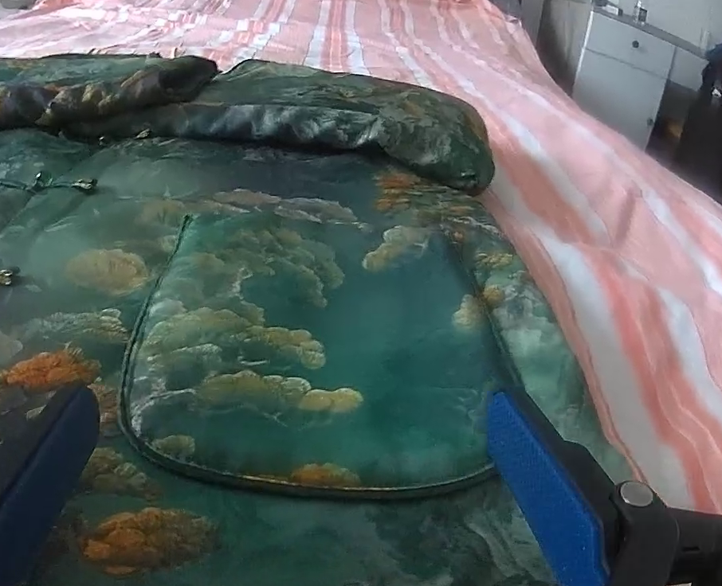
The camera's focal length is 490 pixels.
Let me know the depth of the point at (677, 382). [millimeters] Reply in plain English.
Along the camera's viewing axis, the point at (677, 382) is 251 millimeters out.
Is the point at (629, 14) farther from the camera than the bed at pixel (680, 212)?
yes
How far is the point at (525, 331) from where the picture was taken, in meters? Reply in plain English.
Measured from the camera, the point at (525, 331) is 0.207 meters away.
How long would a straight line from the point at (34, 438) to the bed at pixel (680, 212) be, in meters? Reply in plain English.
The bed at pixel (680, 212) lies at a distance from the point at (34, 438) of about 0.602 meters.
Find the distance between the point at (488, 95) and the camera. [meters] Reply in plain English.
Seen from the camera, the point at (488, 95) lies at a depth of 0.733 meters.
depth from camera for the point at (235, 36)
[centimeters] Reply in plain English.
In this image, the depth of the point at (235, 36) is roughly 90.5 centimeters.
